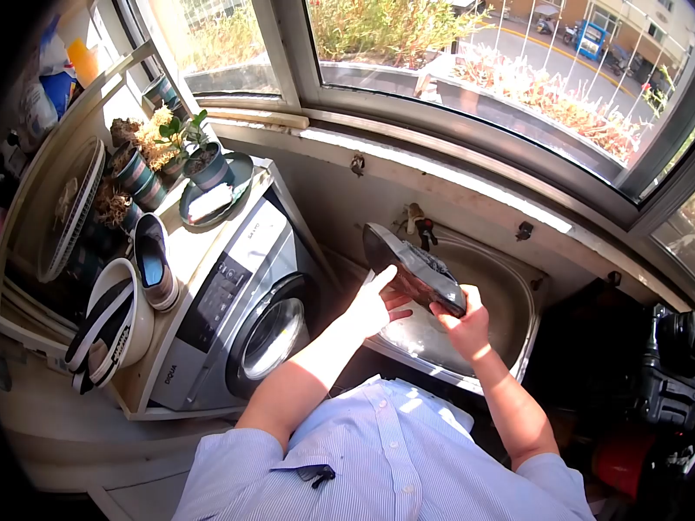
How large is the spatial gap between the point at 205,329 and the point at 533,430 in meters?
0.688

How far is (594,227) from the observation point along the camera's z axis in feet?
1.119

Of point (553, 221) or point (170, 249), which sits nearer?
point (553, 221)

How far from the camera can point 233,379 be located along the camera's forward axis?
675 mm

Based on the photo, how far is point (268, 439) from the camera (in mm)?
262

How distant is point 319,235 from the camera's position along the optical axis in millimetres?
1293

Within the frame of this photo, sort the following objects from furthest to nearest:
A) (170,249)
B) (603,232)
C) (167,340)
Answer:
(170,249) > (167,340) > (603,232)

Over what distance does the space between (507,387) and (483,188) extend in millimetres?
338

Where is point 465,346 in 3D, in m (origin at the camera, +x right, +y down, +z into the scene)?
(0.182, 0.135, 0.372)

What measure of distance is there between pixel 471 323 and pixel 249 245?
0.508 m

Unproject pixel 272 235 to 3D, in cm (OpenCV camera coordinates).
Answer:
(-18.8, -6.2, 64.6)

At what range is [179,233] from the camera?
0.535 meters

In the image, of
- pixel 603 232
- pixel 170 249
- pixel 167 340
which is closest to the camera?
pixel 603 232

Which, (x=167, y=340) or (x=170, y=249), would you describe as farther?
(x=170, y=249)

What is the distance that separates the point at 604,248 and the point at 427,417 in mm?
441

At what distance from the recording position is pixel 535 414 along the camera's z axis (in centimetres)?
28.7

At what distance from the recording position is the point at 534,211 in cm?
37.6

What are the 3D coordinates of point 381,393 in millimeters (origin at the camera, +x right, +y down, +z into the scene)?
(46, 192, 352)

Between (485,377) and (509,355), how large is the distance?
1.125 ft

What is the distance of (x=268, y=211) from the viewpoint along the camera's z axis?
0.632m

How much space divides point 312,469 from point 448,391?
118.3cm

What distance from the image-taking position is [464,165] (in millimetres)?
435
